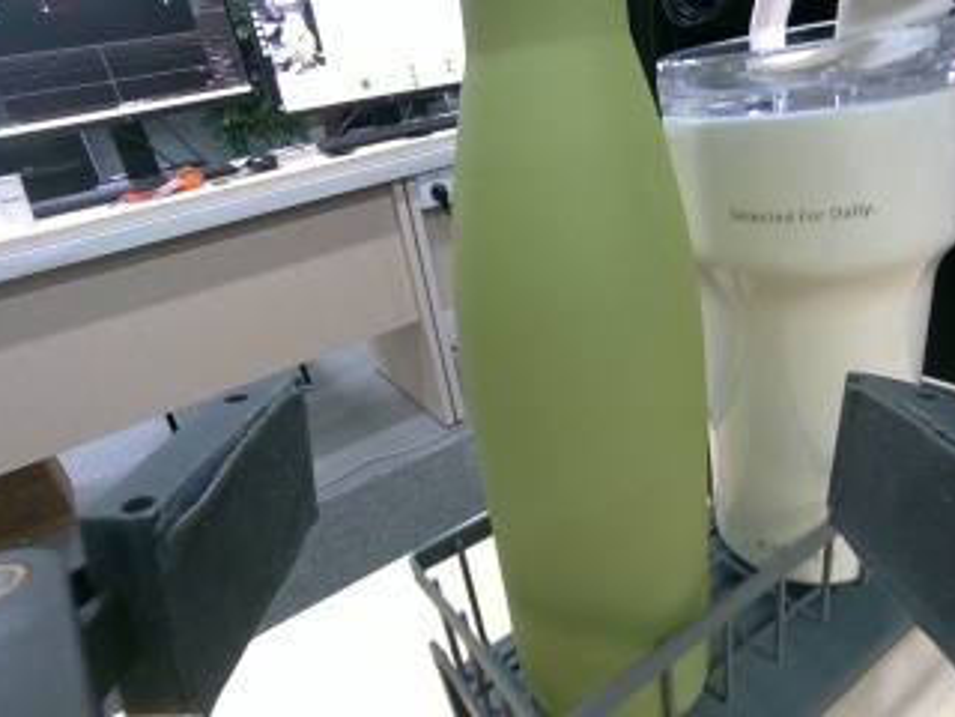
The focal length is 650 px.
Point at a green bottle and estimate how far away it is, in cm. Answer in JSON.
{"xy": [577, 279], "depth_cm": 14.7}
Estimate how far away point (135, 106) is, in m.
1.517
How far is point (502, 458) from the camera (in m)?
0.175
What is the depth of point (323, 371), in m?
2.249
